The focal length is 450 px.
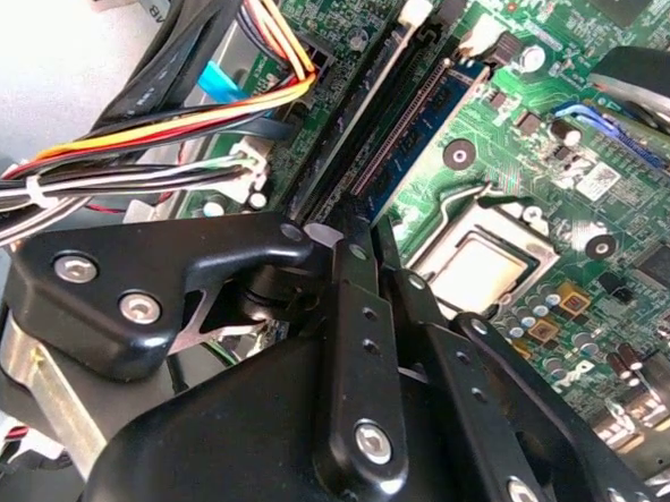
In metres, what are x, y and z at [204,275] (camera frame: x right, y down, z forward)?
(-0.027, 0.005, 0.094)

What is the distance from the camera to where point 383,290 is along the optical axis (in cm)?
13.0

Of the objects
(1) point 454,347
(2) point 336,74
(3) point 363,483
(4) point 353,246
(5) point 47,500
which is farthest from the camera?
(5) point 47,500

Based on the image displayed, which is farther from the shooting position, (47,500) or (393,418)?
(47,500)

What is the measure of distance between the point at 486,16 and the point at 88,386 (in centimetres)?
13.6

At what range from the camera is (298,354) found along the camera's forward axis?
0.281ft

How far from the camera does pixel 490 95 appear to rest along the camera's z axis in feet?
0.516

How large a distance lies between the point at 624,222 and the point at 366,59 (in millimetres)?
122

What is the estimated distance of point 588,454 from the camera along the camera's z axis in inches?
3.53

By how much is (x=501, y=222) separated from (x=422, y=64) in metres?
0.069

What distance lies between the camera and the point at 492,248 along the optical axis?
18.3 cm

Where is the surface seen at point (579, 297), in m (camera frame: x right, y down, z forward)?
(0.104, 0.020, 0.191)

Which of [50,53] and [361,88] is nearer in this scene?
[361,88]

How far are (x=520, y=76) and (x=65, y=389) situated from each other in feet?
0.518

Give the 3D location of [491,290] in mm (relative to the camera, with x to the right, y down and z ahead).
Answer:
(67, 17, 194)

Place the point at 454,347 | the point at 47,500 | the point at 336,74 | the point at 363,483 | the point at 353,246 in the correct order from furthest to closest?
the point at 47,500, the point at 336,74, the point at 353,246, the point at 454,347, the point at 363,483

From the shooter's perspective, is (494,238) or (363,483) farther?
(494,238)

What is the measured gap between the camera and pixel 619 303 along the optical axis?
0.201m

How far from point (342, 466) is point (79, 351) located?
0.044 m

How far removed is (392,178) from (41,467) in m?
0.184

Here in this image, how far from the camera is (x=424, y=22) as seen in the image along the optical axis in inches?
5.13

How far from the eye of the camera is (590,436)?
9.6cm

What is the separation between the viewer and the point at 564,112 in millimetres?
145
